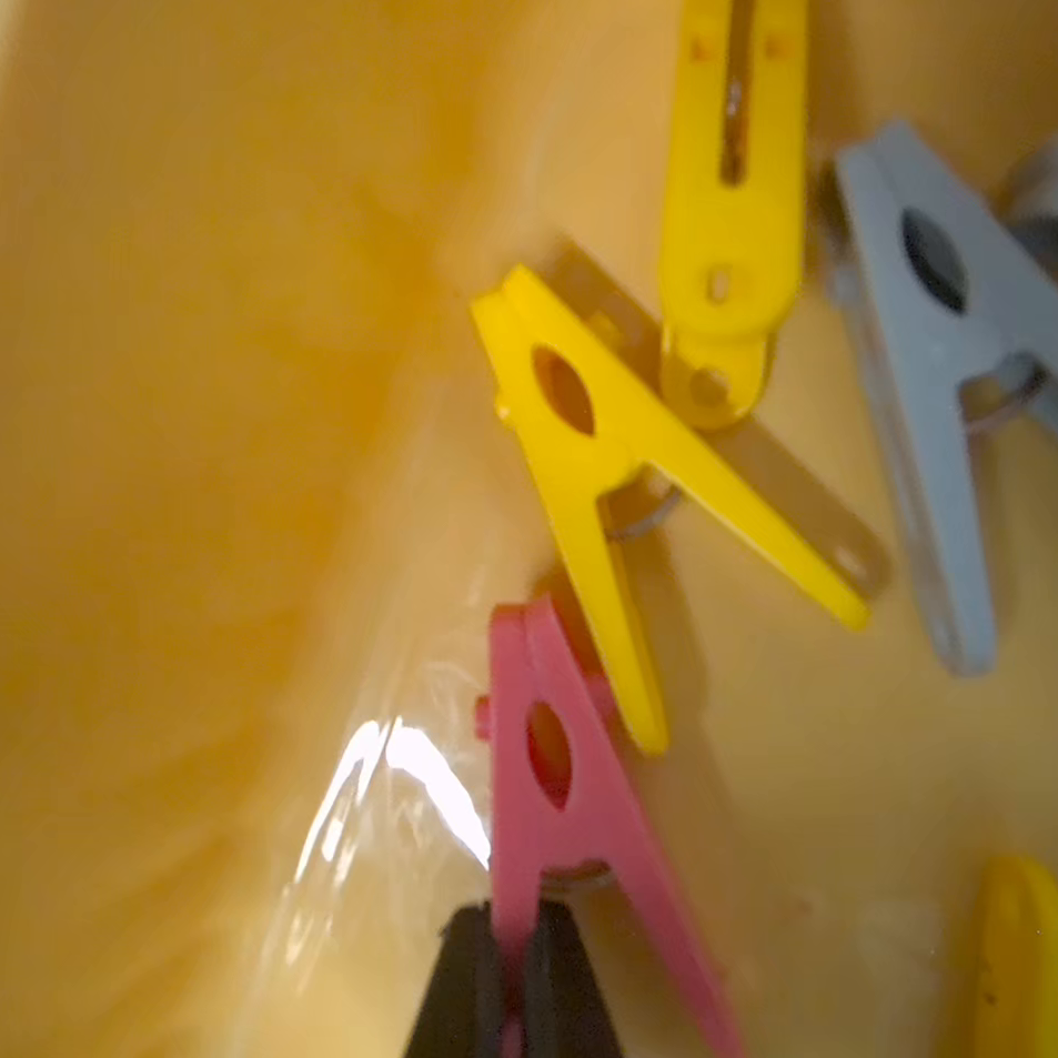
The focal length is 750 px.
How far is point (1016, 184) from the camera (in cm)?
8.3
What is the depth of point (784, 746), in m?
0.095
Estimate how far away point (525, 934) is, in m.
0.085
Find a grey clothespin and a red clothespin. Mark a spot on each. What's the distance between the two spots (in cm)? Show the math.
Grey clothespin: pixel (953, 304), depth: about 8.1 cm
Red clothespin: pixel (545, 836), depth: about 8.5 cm
Offset in the image plane: about 7.0 cm
Depth offset = 8.5 - 8.1 = 0.4 cm
Straight-line distance = sqrt(offset in the image plane^2 + depth offset^2) = sqrt(7.0^2 + 0.4^2) = 7.0 cm
